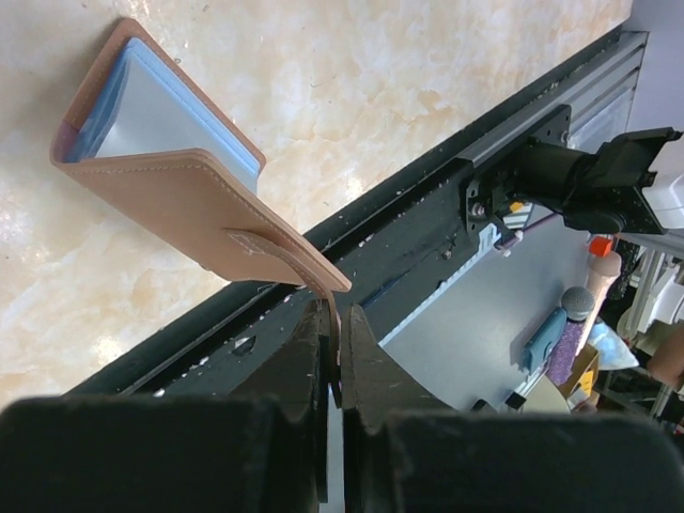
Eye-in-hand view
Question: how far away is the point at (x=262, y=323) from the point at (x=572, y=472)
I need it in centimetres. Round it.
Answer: around 31 cm

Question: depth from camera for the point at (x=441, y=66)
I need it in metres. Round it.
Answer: around 0.36 m

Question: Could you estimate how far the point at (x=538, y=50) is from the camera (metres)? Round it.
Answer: around 0.45 m

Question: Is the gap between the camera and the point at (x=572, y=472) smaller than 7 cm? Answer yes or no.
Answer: yes

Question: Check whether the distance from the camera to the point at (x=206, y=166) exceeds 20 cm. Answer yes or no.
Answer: no

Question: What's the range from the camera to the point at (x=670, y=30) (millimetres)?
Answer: around 600 mm

